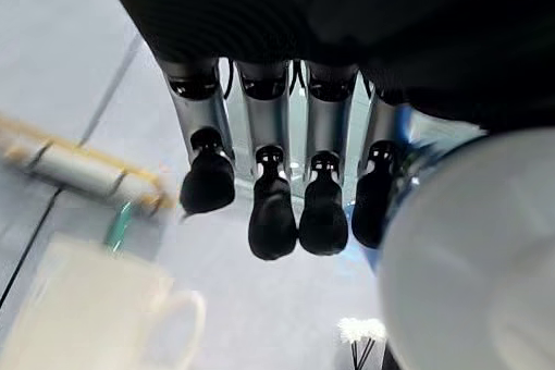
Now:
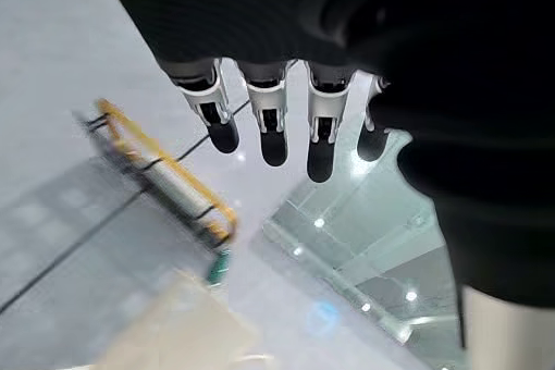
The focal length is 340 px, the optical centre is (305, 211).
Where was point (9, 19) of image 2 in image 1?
out of view
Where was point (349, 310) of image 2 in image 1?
hidden
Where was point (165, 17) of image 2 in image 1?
on the gripper
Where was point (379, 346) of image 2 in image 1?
hidden
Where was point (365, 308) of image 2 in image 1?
hidden
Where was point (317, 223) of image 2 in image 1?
hidden
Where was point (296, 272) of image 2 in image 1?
hidden
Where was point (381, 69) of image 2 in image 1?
on the gripper
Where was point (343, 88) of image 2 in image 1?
on the gripper
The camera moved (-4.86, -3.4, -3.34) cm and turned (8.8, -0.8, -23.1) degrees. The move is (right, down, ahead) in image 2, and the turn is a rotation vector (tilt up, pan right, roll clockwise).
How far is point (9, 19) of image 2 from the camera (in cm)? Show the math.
Same point in image 1: out of view, so can't triangulate
Depth by eye ≈ 68.2 cm
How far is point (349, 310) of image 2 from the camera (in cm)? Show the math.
Same point in image 1: hidden, so can't triangulate
Depth by eye ≈ 64.5 cm
